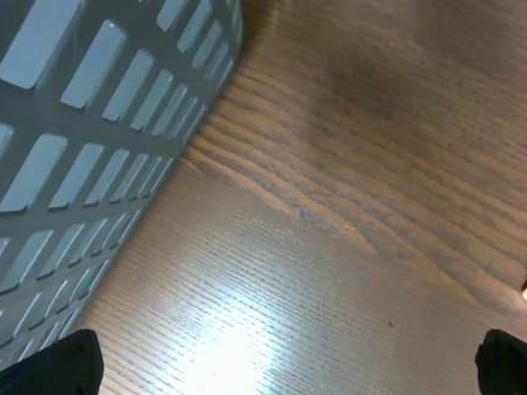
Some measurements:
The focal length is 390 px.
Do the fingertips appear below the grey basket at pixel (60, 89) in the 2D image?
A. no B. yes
B. yes
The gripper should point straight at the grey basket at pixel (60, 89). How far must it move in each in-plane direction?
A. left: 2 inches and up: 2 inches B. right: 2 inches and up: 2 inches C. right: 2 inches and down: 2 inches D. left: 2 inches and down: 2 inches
A. left: 2 inches and up: 2 inches
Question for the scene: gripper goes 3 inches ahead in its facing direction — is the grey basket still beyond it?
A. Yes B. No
B. No
